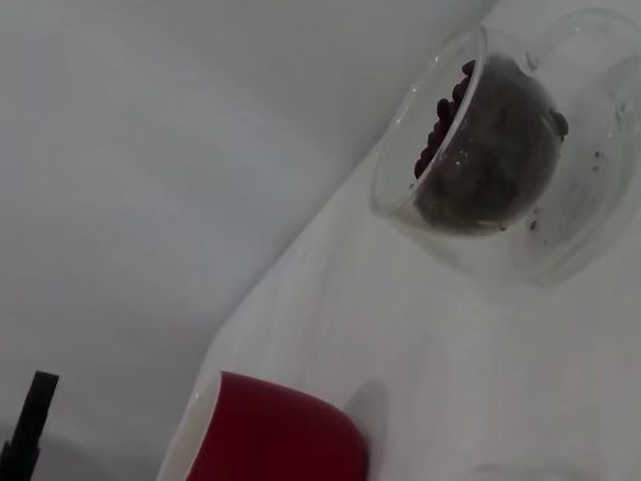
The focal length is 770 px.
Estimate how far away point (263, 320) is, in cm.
75.4
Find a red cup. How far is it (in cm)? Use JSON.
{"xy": [246, 429], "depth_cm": 34.1}
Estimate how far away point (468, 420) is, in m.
0.307
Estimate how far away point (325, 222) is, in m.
0.702
